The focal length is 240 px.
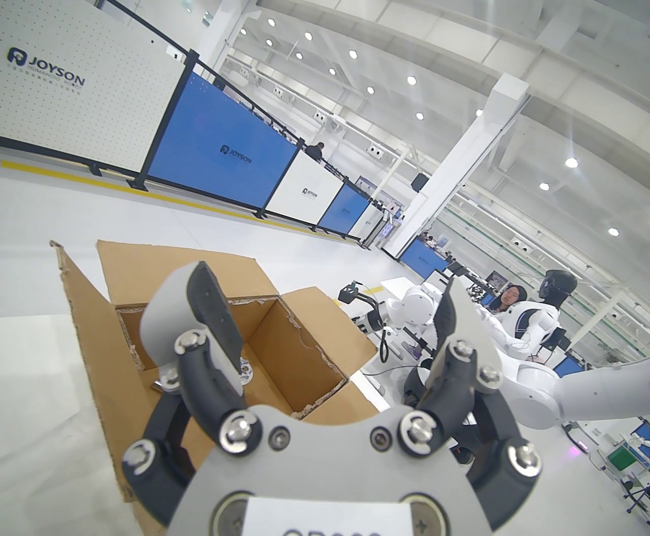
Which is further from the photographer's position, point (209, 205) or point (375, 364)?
point (209, 205)

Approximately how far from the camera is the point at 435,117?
848.0cm

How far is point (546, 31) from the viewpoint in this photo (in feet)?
17.852

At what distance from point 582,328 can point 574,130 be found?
20.242ft

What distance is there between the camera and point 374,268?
5361 mm

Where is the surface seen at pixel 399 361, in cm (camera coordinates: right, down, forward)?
(66.0, 89.3, 232.6)

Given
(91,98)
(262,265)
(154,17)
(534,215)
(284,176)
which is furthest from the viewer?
(534,215)

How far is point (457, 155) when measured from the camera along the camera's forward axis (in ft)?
23.545

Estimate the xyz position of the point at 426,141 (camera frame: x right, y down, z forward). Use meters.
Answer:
(3.454, -4.653, 8.723)

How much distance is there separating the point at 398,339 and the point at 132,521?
273.7 cm

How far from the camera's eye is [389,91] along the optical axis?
28.209 ft

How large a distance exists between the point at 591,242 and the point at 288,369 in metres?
11.240

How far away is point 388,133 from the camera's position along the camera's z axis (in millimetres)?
9091

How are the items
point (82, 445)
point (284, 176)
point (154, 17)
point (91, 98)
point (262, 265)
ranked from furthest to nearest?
point (154, 17) > point (284, 176) > point (262, 265) > point (91, 98) > point (82, 445)

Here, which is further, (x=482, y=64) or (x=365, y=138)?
(x=365, y=138)

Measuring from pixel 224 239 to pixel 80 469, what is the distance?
223.8 cm

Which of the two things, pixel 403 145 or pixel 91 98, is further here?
pixel 403 145

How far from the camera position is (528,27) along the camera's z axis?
5.757 meters

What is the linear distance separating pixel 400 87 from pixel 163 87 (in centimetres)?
899.6

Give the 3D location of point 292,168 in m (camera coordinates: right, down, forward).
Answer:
(-0.531, -1.379, 3.285)

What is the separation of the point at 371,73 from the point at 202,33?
5438 millimetres

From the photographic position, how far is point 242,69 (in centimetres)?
794.7

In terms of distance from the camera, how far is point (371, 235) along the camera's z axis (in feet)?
23.405
